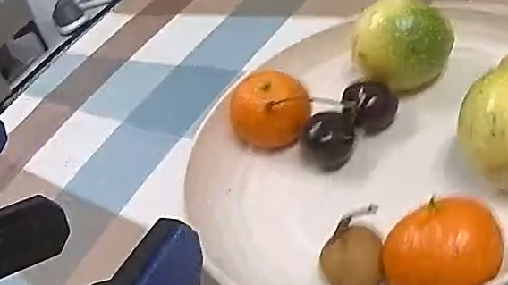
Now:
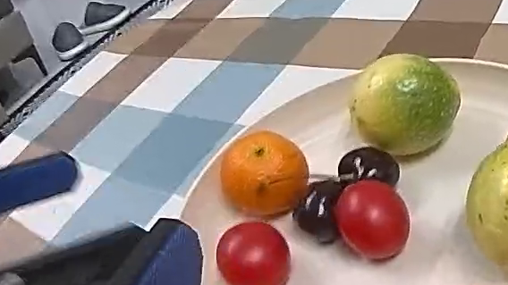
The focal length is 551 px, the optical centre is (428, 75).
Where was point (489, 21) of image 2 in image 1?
out of view
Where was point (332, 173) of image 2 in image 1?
[334, 104]
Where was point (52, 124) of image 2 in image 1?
[62, 82]
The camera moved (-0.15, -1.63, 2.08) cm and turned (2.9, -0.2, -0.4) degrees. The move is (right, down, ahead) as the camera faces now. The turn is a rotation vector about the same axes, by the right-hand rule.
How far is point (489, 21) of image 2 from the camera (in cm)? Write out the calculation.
Same point in image 1: out of view, so can't triangulate
Estimated depth ≈ 37.3 cm
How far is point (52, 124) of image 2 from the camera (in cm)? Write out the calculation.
Same point in image 1: (62, 82)
Lens distortion: too large to triangulate
Estimated depth ≈ 37.6 cm
